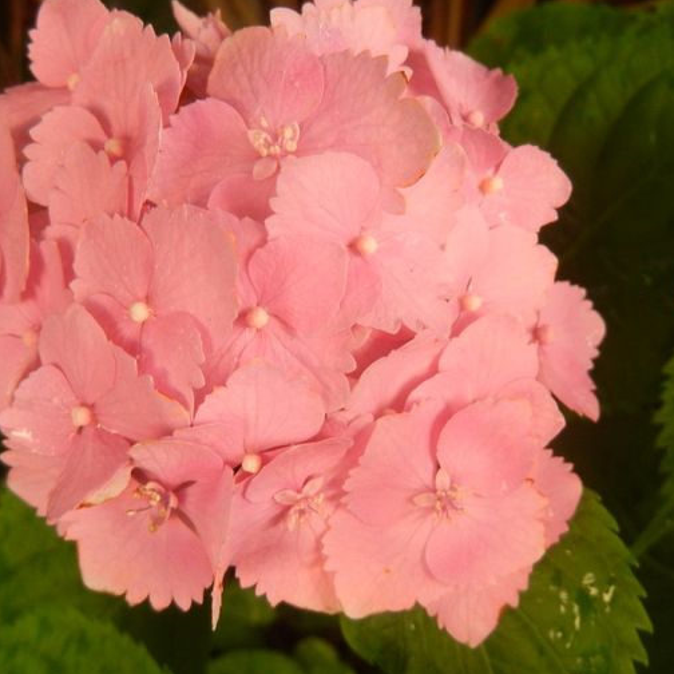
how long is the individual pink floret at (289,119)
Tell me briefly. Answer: About 1.8 inches, I think.
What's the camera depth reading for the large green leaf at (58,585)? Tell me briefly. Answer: About 12.4 inches.
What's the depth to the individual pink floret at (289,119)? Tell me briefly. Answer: About 9.5 inches.
